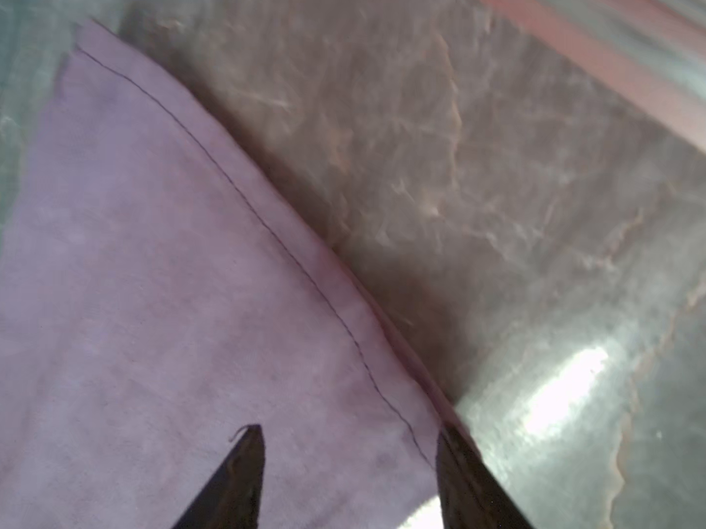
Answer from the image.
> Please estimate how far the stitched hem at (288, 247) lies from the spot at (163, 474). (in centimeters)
12.8 cm
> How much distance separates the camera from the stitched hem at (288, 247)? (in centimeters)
13.8 cm
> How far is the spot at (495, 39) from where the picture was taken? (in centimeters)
11.7 cm
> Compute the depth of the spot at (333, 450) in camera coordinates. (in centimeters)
14.2 cm
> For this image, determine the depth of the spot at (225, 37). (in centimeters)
14.4 cm
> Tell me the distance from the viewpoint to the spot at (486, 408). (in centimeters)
12.6 cm
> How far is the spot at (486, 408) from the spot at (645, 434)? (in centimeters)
4.9 cm
